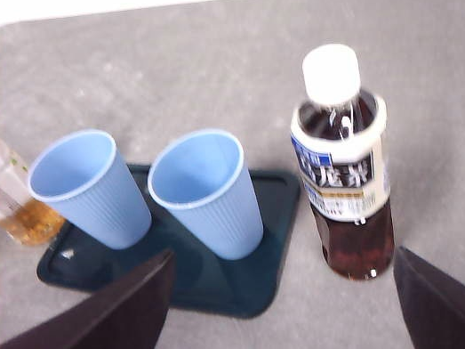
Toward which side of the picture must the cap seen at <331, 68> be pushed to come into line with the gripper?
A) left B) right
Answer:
A
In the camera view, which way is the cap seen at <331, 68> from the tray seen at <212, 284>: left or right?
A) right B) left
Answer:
A
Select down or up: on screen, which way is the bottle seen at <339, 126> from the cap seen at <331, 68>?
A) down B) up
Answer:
A
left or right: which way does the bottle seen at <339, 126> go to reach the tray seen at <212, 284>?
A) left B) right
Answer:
A
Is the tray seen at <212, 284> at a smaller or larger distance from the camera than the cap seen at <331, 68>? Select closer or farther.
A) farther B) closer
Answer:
A
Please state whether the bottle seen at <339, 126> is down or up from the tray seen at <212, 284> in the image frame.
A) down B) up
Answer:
B
